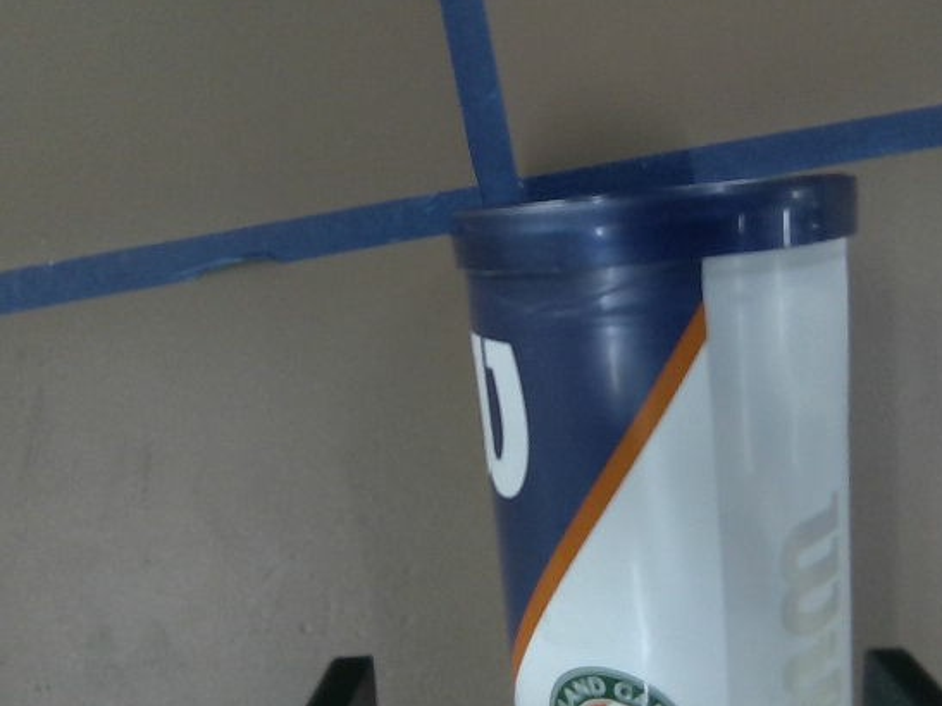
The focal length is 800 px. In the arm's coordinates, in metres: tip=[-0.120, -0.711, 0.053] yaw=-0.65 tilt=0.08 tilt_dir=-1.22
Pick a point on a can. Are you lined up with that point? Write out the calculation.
Can: pixel (660, 333)
Where the gripper would land: (613, 670)
Gap right in the picture ≈ 0.005 m
Gap up in the picture ≈ 0.069 m
Picture right, in the arm's axes = (cos(yaw), sin(yaw)) = (cos(-0.65), sin(-0.65)) = (0.796, -0.605)
Picture up, in the arm's axes = (-sin(yaw), cos(yaw)) = (0.605, 0.796)
Move = gap right × picture right + gap up × picture up = 0.005 × (0.796, -0.605) + 0.069 × (0.605, 0.796) = (0.046, 0.052) m
New position = tip + move = (-0.120, -0.711) + (0.046, 0.052) = (-0.074, -0.659) m
Length of the move = √(0.046² + 0.052²) = 0.069 m
Lined up (within 0.02 m)? 0.069 ≥ 0.02, so no
